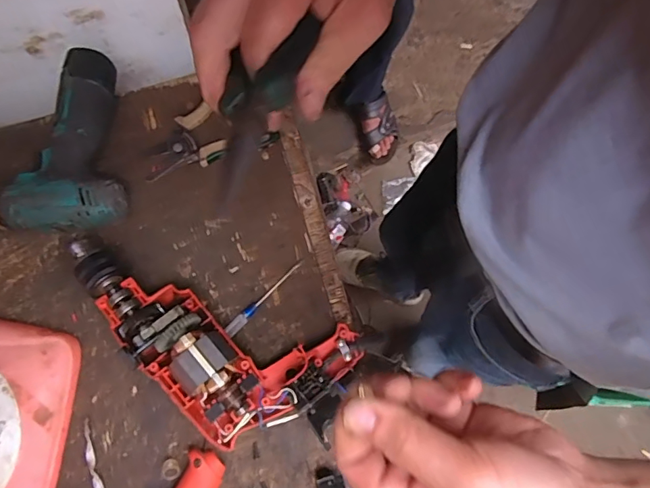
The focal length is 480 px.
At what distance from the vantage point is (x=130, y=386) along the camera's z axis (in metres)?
0.489

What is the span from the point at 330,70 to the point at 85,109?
1.235 feet

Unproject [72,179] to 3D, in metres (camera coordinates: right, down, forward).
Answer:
(-0.264, -0.066, 0.499)

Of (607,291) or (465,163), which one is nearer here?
(607,291)

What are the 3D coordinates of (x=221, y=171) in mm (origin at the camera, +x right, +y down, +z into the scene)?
(-119, -81, 553)

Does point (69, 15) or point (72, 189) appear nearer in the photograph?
point (72, 189)

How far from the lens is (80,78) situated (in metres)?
0.527

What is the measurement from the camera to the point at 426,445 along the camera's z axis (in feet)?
0.669

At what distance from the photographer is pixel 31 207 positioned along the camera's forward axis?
486 millimetres

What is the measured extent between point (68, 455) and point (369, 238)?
1031 millimetres

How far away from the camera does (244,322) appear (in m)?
0.508

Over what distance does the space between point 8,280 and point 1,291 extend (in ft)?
0.044

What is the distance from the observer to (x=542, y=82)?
0.391 m

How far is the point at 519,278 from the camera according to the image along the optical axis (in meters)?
0.394

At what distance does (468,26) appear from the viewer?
156.0 cm

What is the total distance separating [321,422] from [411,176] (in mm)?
1128

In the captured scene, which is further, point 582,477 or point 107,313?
point 107,313

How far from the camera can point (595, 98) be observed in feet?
1.098

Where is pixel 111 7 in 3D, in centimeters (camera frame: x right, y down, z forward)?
(-23.8, -26.1, 55.0)

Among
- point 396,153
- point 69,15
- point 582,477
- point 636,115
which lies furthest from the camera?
point 396,153

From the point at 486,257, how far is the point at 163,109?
0.399 m

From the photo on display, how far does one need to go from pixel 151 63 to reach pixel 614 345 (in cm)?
60.5

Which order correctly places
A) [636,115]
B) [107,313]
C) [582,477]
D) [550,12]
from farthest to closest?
[107,313], [550,12], [636,115], [582,477]
